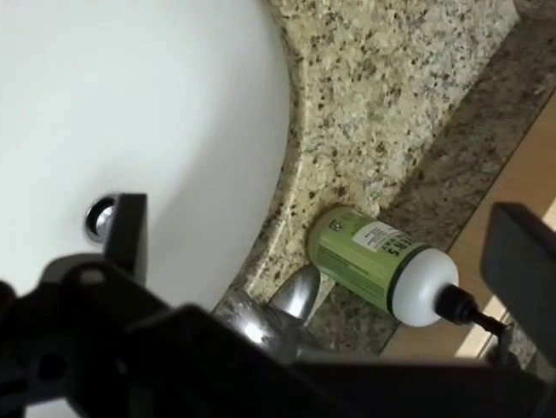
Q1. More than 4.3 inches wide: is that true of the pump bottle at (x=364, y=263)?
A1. nope

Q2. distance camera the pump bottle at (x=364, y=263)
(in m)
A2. roughly 0.541 meters

